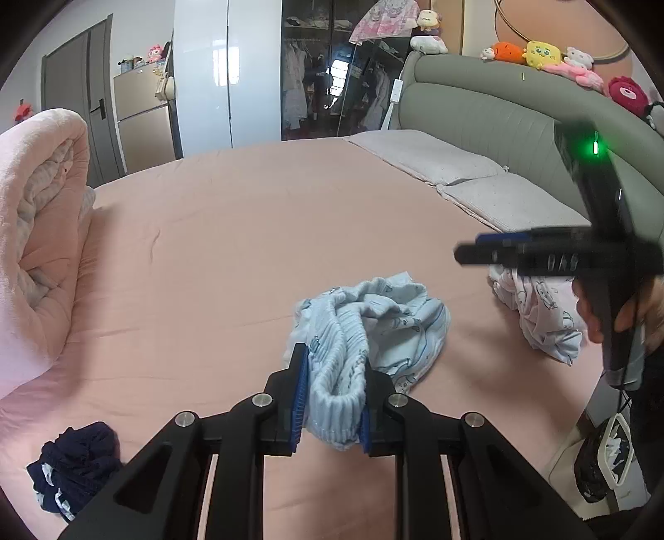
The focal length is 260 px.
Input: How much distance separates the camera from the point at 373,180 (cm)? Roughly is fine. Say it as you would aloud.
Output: Sixty-eight centimetres
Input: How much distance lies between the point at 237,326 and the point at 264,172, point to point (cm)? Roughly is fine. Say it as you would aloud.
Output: Fifty-seven centimetres
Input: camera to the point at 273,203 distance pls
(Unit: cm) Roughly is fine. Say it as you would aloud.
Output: Fifty-six centimetres
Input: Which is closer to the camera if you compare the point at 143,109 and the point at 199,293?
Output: The point at 199,293
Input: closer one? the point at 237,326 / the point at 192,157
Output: The point at 237,326
